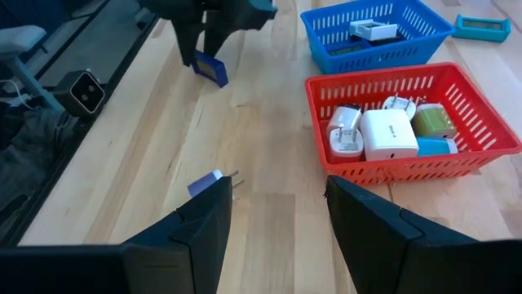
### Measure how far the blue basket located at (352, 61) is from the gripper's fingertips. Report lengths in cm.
24.6 cm

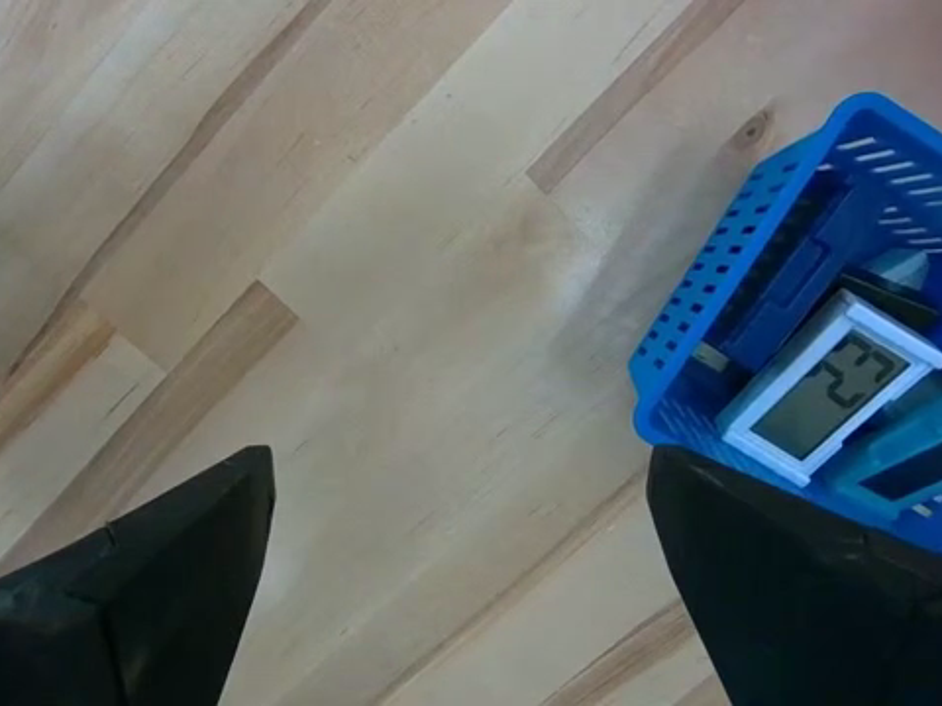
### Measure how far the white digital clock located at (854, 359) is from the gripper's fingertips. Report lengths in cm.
16.7 cm

